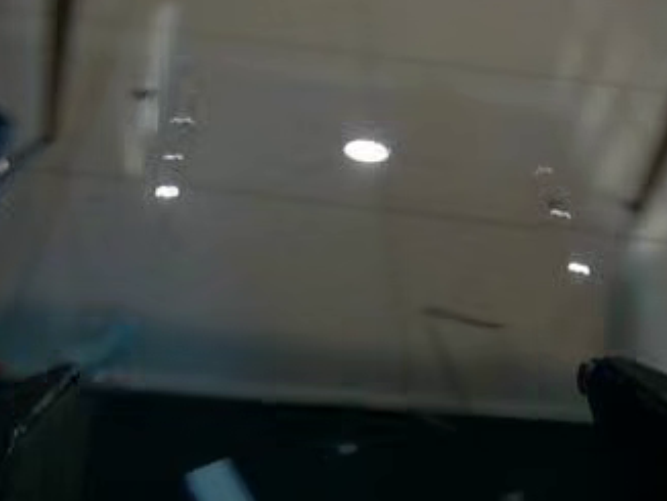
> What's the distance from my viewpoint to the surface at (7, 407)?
~0.11 meters
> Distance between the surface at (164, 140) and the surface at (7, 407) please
~1.42 meters
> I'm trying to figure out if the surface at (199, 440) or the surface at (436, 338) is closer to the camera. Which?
the surface at (199, 440)
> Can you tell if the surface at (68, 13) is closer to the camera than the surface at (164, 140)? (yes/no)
yes
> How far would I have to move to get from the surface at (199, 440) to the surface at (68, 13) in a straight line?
~0.67 meters
